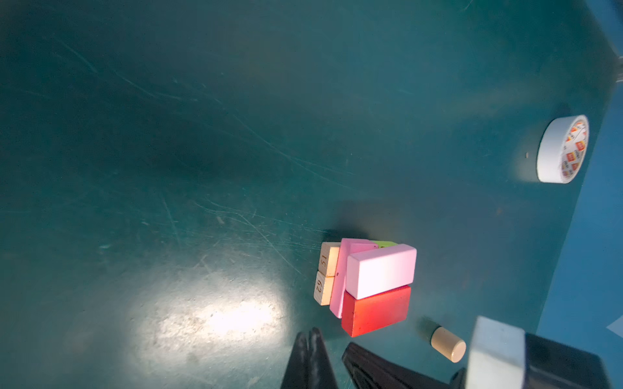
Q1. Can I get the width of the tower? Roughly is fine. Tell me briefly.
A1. About 79 mm.

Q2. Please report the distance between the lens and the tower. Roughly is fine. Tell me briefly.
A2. Looks like 161 mm.

